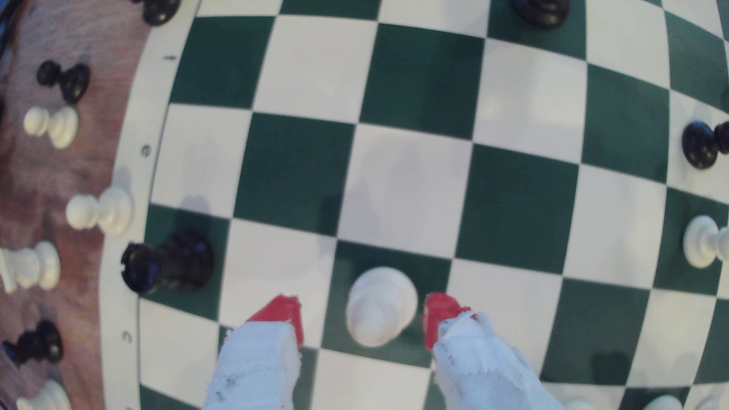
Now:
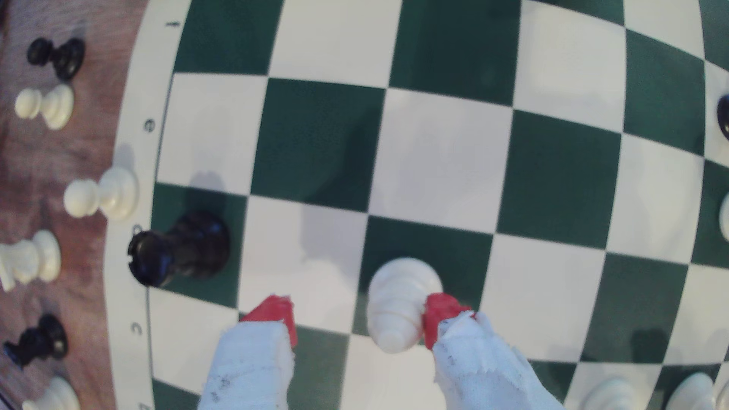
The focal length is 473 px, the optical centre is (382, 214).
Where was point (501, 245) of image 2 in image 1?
[459, 269]
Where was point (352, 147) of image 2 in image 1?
[325, 177]
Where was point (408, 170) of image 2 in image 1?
[374, 199]
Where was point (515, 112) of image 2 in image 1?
[474, 145]
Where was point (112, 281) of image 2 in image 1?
[107, 292]
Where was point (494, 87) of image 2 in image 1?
[455, 122]
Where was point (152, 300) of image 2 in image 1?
[142, 311]
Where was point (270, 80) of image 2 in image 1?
[254, 114]
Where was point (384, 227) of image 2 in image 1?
[351, 251]
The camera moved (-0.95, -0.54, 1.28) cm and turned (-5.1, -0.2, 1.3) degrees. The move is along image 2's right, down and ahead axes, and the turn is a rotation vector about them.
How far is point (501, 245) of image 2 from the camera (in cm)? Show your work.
In image 1: (459, 269)
Lens distortion: small
Corrected for the turn = (459, 269) rotated by (5.1, 0.2, -1.3) degrees = (461, 225)
Shift in x = 461 − 501 = -40 px
Pixels from centre = 461 − 382 = 79 px
Depth = (focal length × move right − pixels from centre × move ahead) ÷ shift = (473 × (-0.95) − 79 × 1.28) ÷ (-40) = (-449.35 − 101.12) ÷ (-40) = -550.47 ÷ (-40) = 13.8 cm
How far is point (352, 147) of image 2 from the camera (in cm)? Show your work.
In image 1: (325, 177)
Lens distortion: small
Corrected for the turn = (325, 177) rotated by (5.1, 0.2, -1.3) degrees = (325, 136)
Shift in x = 325 − 352 = -27 px
Pixels from centre = 325 − 382 = -57 px
Depth = (focal length × move right − pixels from centre × move ahead) ÷ shift = (473 × (-0.95) − (-57) × 1.28) ÷ (-27) = (-449.35 − (-72.96)) ÷ (-27) = -376.39 ÷ (-27) = 13.9 cm
